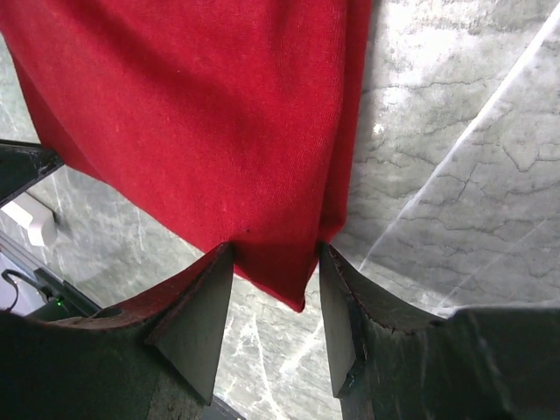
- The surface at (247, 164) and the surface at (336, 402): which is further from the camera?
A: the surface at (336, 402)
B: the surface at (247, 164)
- B
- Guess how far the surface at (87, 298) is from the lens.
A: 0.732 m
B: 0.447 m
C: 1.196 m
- B
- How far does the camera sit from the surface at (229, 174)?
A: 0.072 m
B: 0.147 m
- B
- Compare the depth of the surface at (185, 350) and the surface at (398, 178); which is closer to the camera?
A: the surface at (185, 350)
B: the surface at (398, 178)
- A
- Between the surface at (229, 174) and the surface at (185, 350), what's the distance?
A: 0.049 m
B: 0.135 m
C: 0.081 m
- C
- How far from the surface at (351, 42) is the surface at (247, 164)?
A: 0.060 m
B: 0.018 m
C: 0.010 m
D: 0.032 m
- A
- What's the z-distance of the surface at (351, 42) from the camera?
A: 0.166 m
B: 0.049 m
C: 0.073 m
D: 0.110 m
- D
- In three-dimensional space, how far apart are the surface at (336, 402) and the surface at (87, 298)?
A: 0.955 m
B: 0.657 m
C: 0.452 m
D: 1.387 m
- C
